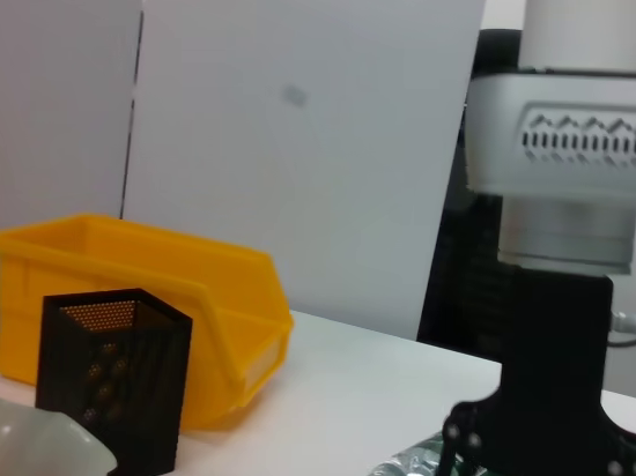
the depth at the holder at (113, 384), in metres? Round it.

0.43 metres, roughly.

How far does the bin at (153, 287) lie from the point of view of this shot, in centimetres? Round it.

Around 51 centimetres.

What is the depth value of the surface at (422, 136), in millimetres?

It's 833 millimetres away.

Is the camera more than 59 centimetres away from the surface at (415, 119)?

Yep

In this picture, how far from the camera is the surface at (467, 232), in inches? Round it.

69 inches, roughly.

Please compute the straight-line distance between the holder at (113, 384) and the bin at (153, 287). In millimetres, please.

96 millimetres

